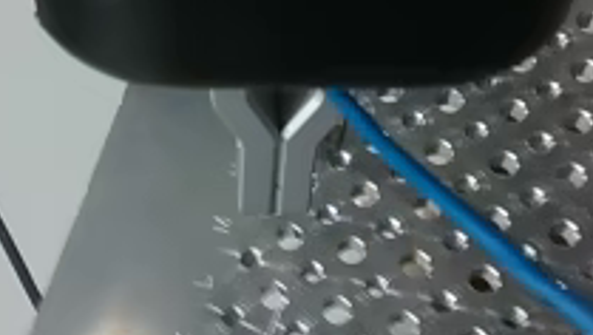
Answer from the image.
| the surface at (114,163) depth estimate (meters) | 0.29 |
| the surface at (120,200) distance from lens (meters) | 0.29 |
| the surface at (61,316) distance from viewpoint (meters) | 0.27 |
| depth at the surface at (80,288) (meters) | 0.27 |
| dist the surface at (154,112) to the surface at (120,200) (meters) | 0.04 |
